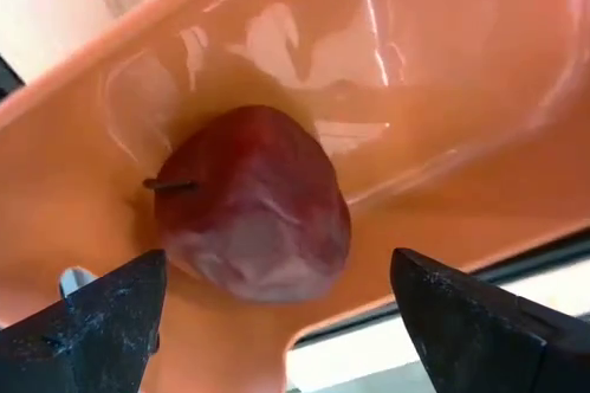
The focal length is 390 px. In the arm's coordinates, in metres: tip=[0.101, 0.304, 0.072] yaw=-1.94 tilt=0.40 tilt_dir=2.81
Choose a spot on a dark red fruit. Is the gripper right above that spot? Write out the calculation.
Dark red fruit: pixel (253, 205)
Going straight down, the gripper lands at: (284, 223)
Error right in the picture ≈ -0.010 m
Error up in the picture ≈ 0.006 m
Picture right, in the arm's axes = (cos(yaw), sin(yaw)) = (cos(-1.94), sin(-1.94)) = (-0.361, -0.933)
Picture up, in the arm's axes = (-sin(yaw), cos(yaw)) = (0.933, -0.361)
Move = error right × picture right + error up × picture up = -0.010 × (-0.361, -0.933) + 0.006 × (0.933, -0.361) = (0.009, 0.007) m
Target = tip + move = (0.101, 0.304) + (0.009, 0.007) = (0.110, 0.311) m
Length of the move = √(0.009² + 0.007²) = 0.011 m
Lined up (within 0.02 m)? 0.011 < 0.02, so yes
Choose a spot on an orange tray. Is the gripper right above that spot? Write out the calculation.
Orange tray: pixel (30, 195)
Going straight down, the gripper lands at: (284, 223)
Error right in the picture ≈ -0.076 m
Error up in the picture ≈ 0.013 m
Picture right, in the arm's axes = (cos(yaw), sin(yaw)) = (cos(-1.94), sin(-1.94)) = (-0.361, -0.933)
Picture up, in the arm's axes = (-sin(yaw), cos(yaw)) = (0.933, -0.361)
Move = error right × picture right + error up × picture up = -0.076 × (-0.361, -0.933) + 0.013 × (0.933, -0.361) = (0.040, 0.066) m
Target = tip + move = (0.101, 0.304) + (0.040, 0.066) = (0.141, 0.370) m
Length of the move = √(0.040² + 0.066²) = 0.077 m
Lined up (within 0.02 m)? 0.077 ≥ 0.02, so no
